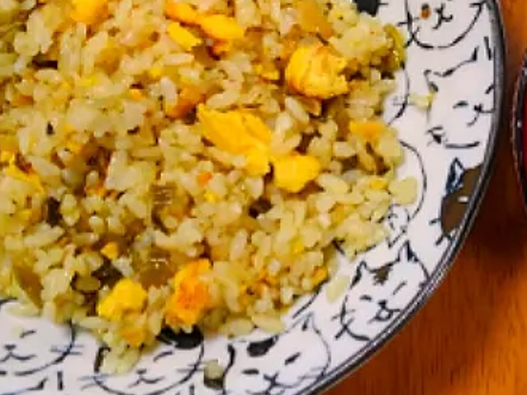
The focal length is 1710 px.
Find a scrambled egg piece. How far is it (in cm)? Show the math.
Position in the image: (238, 136)
Edge pixels: (198, 109), (269, 160)
Span in pixels = √((269 − 198)² + (160 − 109)²) = 87 px
Real span ≈ 2.5 cm
Depth = focal length × real span ÷ span in pixels = 1710 × 2.5 ÷ 87 = 49.1 cm
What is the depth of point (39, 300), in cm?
48.3
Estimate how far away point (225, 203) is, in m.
0.48
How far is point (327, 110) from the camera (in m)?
0.50
